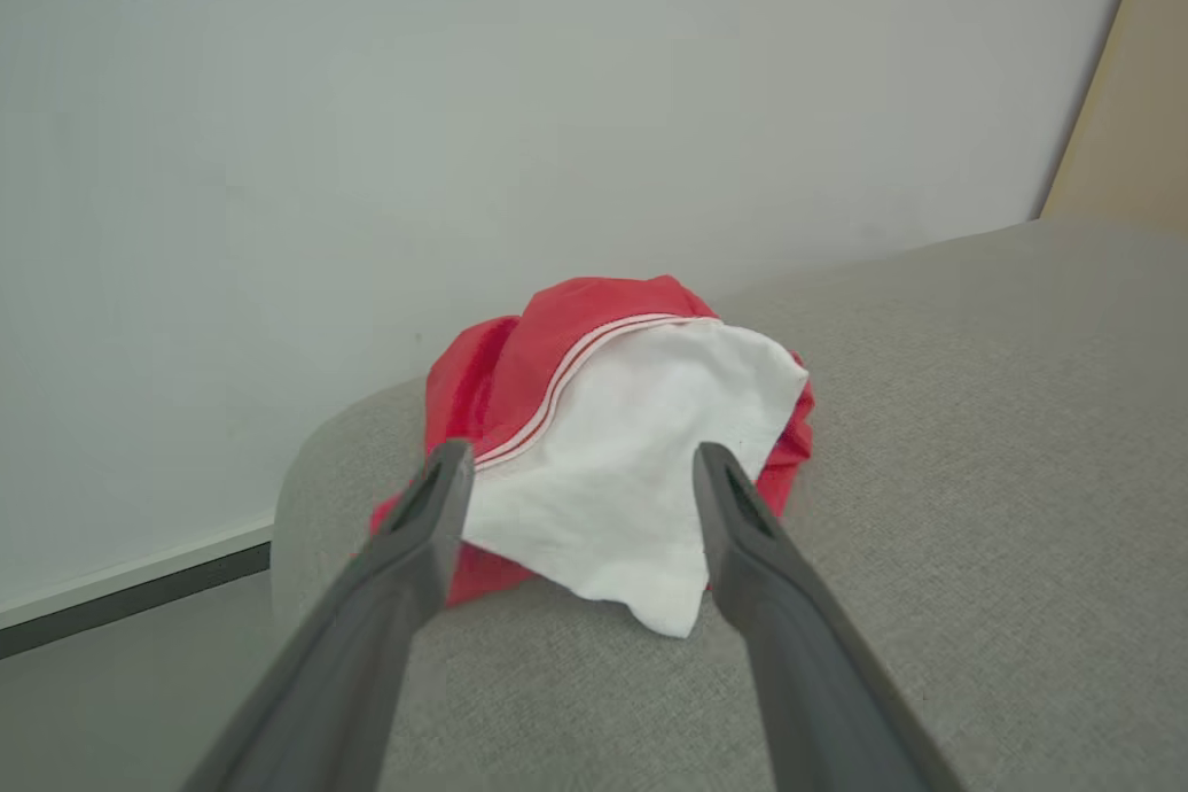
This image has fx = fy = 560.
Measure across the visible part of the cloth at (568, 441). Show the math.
Actual size: about 17.1 cm
Endpoints: (425, 421), (794, 473)
Size in the image = sqrt((794 - 425)^2 + (473 - 421)^2) = 373 px
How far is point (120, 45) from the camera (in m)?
0.397
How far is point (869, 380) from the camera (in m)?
0.333
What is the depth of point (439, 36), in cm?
48.7
